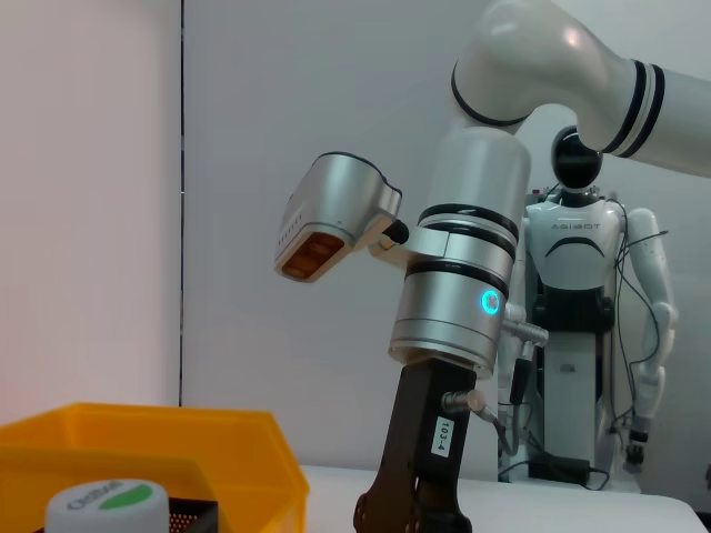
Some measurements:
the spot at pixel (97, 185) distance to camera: 70.6 centimetres
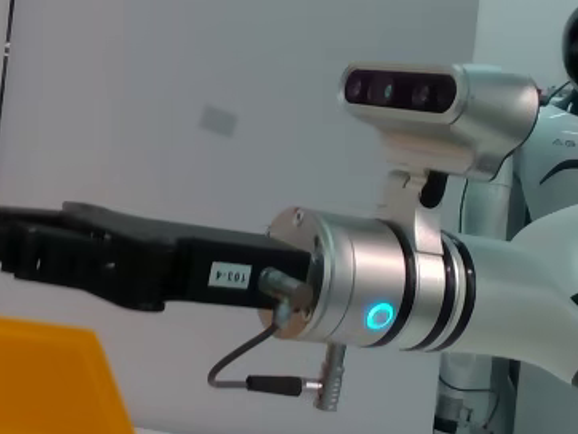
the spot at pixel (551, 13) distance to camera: 245.5 centimetres
